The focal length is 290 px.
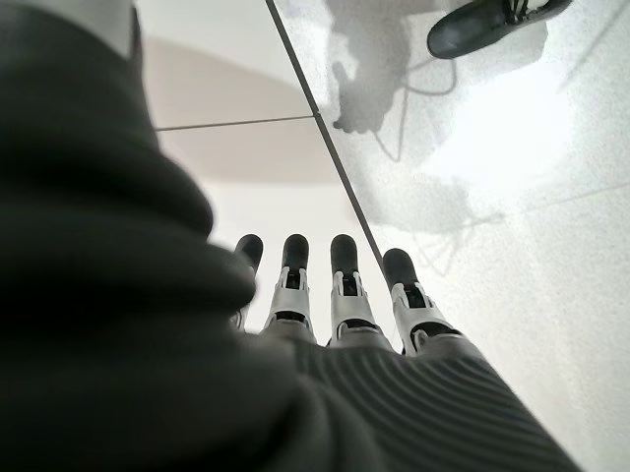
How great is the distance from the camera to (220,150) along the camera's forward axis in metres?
0.299

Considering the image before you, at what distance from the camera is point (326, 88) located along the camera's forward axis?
0.528 meters

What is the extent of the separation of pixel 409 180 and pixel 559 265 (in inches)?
10.76

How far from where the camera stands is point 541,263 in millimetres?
479

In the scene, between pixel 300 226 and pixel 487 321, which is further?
pixel 487 321

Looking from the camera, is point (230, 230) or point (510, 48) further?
point (510, 48)

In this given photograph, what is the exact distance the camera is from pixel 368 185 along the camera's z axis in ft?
1.814

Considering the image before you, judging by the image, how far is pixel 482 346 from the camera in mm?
564

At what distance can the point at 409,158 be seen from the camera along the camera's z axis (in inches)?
20.06

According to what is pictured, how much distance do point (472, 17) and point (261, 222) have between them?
387mm

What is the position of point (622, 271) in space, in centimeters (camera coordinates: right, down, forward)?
(51.4, 5.2, 43.7)

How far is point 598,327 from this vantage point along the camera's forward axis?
474 millimetres

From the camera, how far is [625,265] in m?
0.432

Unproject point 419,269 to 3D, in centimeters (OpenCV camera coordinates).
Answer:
(25.2, 6.1, 56.6)

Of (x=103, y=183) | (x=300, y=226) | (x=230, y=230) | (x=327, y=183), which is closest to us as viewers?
(x=103, y=183)

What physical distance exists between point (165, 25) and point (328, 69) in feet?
1.025

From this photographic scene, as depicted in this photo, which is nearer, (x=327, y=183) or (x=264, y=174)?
(x=264, y=174)

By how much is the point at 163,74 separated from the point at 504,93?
1.526 ft

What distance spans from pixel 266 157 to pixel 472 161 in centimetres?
34.5

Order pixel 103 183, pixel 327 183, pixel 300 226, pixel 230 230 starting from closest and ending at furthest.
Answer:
1. pixel 103 183
2. pixel 230 230
3. pixel 300 226
4. pixel 327 183

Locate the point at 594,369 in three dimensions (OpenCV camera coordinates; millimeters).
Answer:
(532, 229, 495)

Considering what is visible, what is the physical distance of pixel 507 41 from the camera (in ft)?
1.329

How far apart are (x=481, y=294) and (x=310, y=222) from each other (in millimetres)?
371
